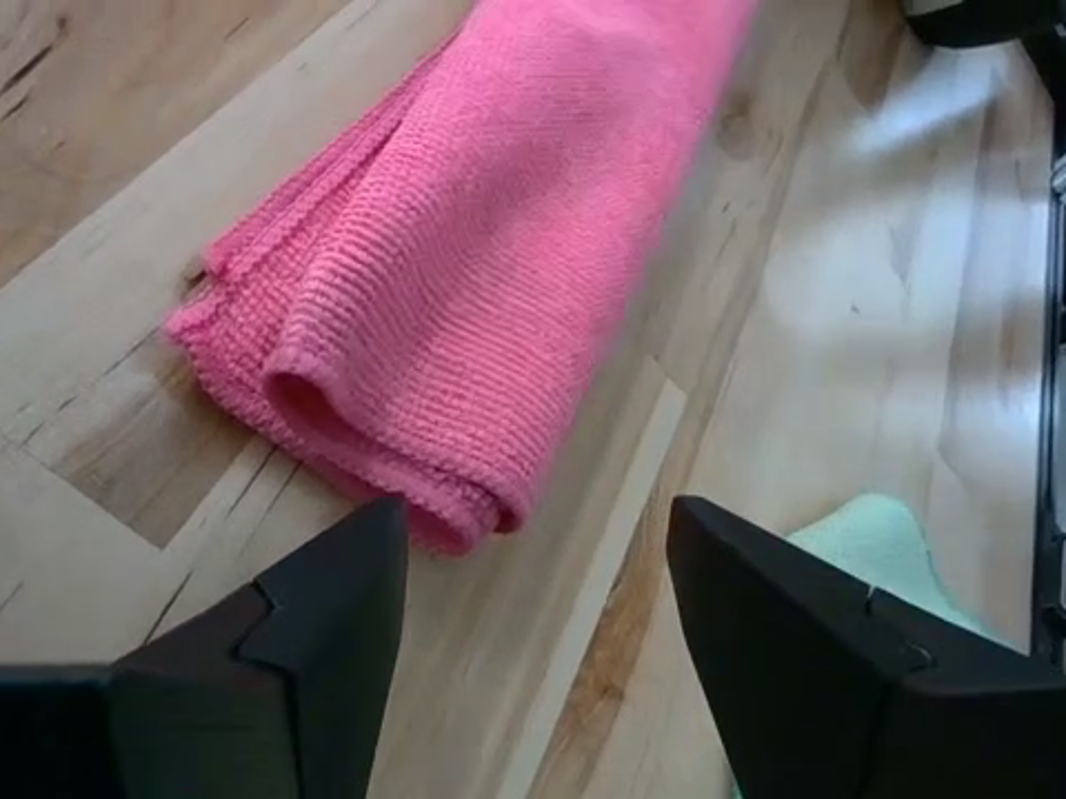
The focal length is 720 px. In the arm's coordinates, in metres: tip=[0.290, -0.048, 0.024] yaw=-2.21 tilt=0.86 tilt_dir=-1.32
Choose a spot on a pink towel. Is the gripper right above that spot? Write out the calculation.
Pink towel: at (396, 329)
Spot straight below the gripper: (451, 546)
Offset right in the picture ≈ -0.015 m
Offset up in the picture ≈ 0.037 m
Picture right, in the arm's axes = (cos(yaw), sin(yaw)) = (cos(-2.21), sin(-2.21)) = (-0.597, -0.803)
Picture up, in the arm's axes = (-sin(yaw), cos(yaw)) = (0.803, -0.597)
Move = offset right * picture right + offset up * picture up = -0.015 * (-0.597, -0.803) + 0.037 * (0.803, -0.597) = (0.039, -0.010) m
New position = tip + move = (0.290, -0.048) + (0.039, -0.010) = (0.329, -0.058) m
Length of the move = sqrt(0.039^2 + (-0.010)^2) = 0.040 m
Lined up (within 0.02 m)? 0.040 >= 0.02, so no
